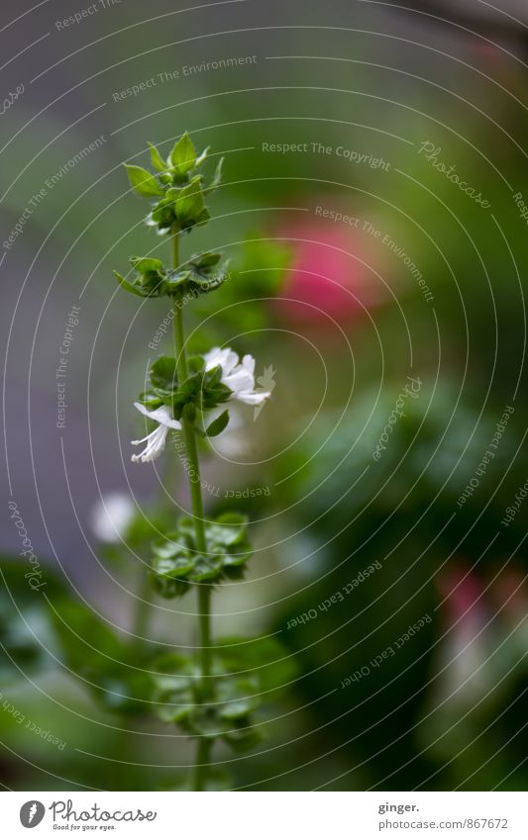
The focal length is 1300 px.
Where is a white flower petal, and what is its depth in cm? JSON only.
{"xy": [237, 375], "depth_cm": 24.0}
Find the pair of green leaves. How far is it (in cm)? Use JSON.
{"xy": [175, 279], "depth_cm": 23.0}
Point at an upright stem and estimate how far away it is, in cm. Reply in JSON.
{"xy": [200, 532], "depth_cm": 24.6}
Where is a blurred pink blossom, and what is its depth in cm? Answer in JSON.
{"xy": [329, 273], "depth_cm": 31.1}
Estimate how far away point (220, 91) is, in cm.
31.7
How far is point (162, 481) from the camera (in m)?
0.293
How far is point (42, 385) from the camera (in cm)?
30.8
